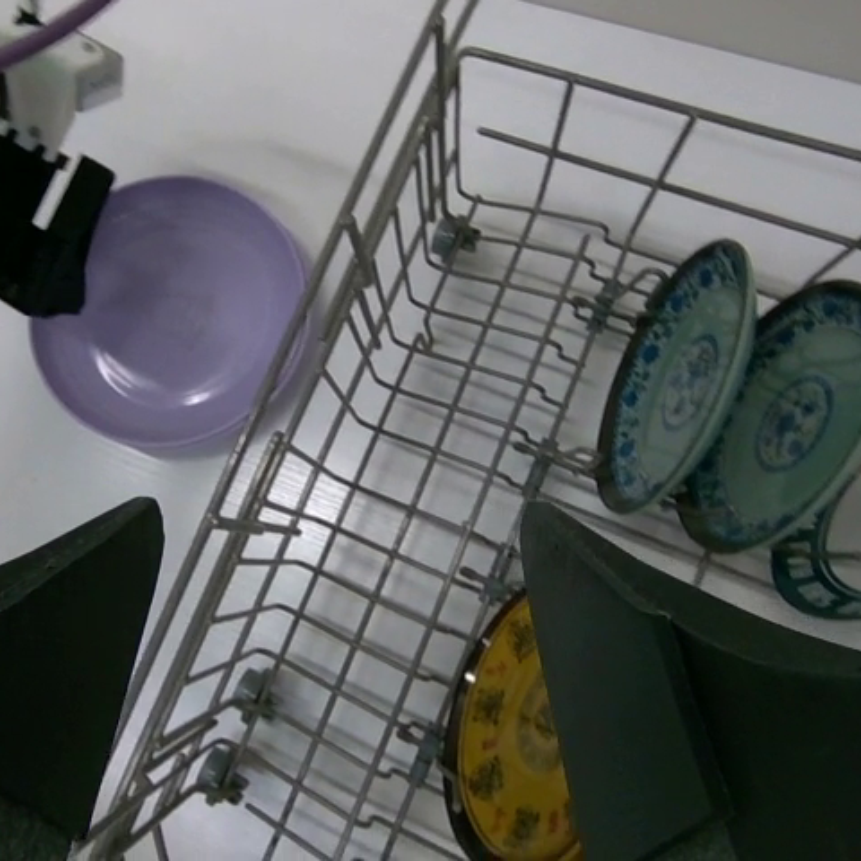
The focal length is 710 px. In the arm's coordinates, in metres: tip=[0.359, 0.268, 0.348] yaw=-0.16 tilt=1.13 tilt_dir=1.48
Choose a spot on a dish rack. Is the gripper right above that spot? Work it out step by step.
Dish rack: pixel (499, 246)
Going straight down, the gripper lands at: (432, 576)
Error right in the picture ~ 0.052 m
Error up in the picture ~ 0.229 m
Picture right, in the arm's axes = (cos(yaw), sin(yaw)) = (cos(-0.16), sin(-0.16)) = (0.987, -0.159)
Picture up, in the arm's axes = (-sin(yaw), cos(yaw)) = (0.159, 0.987)
Move = error right * picture right + error up * picture up = 0.052 * (0.987, -0.159) + 0.229 * (0.159, 0.987) = (0.088, 0.218) m
Target = tip + move = (0.359, 0.268) + (0.088, 0.218) = (0.447, 0.486) m
Length of the move = sqrt(0.088**2 + 0.218**2) = 0.235 m
Lined up (within 0.02 m)? 0.235 >= 0.02, so no
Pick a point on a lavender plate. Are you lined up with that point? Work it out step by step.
Lavender plate: pixel (196, 277)
Going straight down, the gripper lands at: (432, 576)
Error right in the picture ~ -0.169 m
Error up in the picture ~ 0.216 m
Picture right, in the arm's axes = (cos(yaw), sin(yaw)) = (cos(-0.16), sin(-0.16)) = (0.987, -0.159)
Picture up, in the arm's axes = (-sin(yaw), cos(yaw)) = (0.159, 0.987)
Move = error right * picture right + error up * picture up = -0.169 * (0.987, -0.159) + 0.216 * (0.159, 0.987) = (-0.132, 0.240) m
Target = tip + move = (0.359, 0.268) + (-0.132, 0.240) = (0.227, 0.508) m
Length of the move = sqrt((-0.132)**2 + 0.240**2) = 0.274 m
Lined up (within 0.02 m)? 0.274 >= 0.02, so no
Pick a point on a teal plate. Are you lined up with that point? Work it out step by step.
Teal plate: pixel (678, 377)
Going straight down, the gripper lands at: (432, 576)
Error right in the picture ~ 0.143 m
Error up in the picture ~ 0.104 m
Picture right, in the arm's axes = (cos(yaw), sin(yaw)) = (cos(-0.16), sin(-0.16)) = (0.987, -0.159)
Picture up, in the arm's axes = (-sin(yaw), cos(yaw)) = (0.159, 0.987)
Move = error right * picture right + error up * picture up = 0.143 * (0.987, -0.159) + 0.104 * (0.159, 0.987) = (0.158, 0.080) m
Target = tip + move = (0.359, 0.268) + (0.158, 0.080) = (0.517, 0.348) m
Length of the move = sqrt(0.158**2 + 0.080**2) = 0.177 m
Lined up (within 0.02 m)? 0.177 >= 0.02, so no
